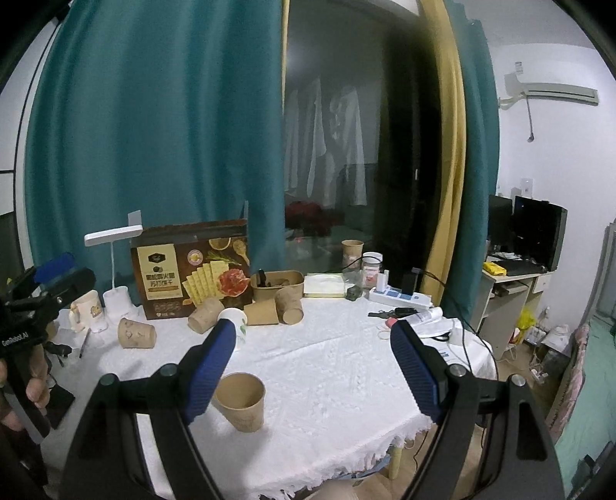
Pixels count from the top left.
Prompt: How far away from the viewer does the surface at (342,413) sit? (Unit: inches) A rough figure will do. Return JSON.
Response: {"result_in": 13}

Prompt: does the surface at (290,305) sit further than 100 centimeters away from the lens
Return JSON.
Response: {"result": false}

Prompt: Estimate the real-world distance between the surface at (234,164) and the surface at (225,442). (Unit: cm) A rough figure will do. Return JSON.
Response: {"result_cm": 67}

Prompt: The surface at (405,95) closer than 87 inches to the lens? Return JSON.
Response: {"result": true}

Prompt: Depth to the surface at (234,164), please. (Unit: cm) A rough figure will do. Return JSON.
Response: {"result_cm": 62}

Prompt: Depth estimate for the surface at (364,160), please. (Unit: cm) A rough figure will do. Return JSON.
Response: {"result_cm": 140}

